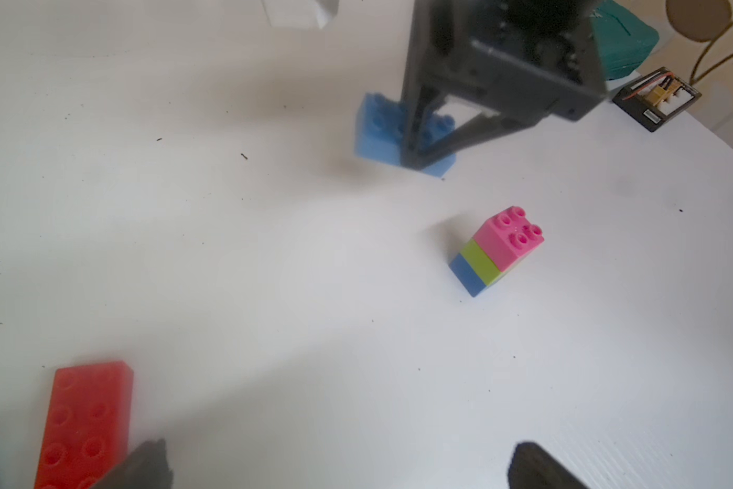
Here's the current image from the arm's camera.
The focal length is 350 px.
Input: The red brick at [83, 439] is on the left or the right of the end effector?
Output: Relative to the gripper, the red brick at [83, 439] is on the left.
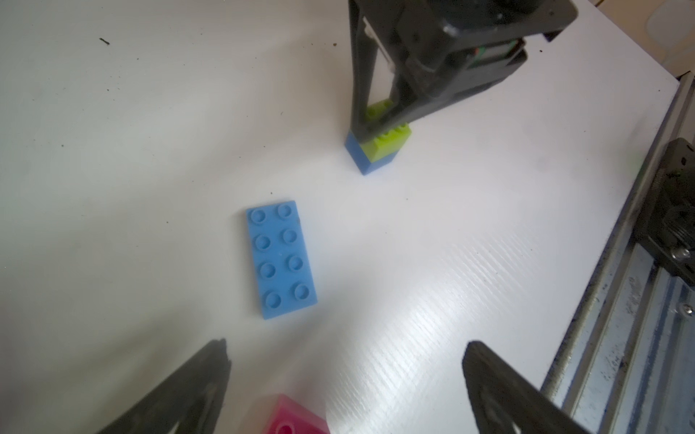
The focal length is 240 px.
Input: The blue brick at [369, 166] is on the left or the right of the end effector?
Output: Relative to the gripper, the blue brick at [369, 166] is on the right.
